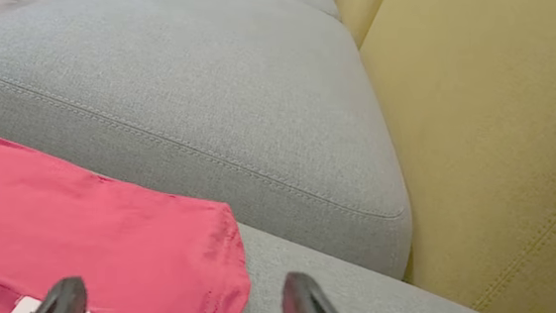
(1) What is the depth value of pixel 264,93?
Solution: 59.2 centimeters
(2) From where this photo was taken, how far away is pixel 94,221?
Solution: 23.8 centimeters
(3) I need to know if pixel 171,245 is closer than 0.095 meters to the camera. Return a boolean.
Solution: False
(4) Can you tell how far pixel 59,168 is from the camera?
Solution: 27.2 centimeters
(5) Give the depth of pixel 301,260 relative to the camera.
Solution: 31.7 centimeters
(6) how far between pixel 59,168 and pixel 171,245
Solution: 9.2 centimeters
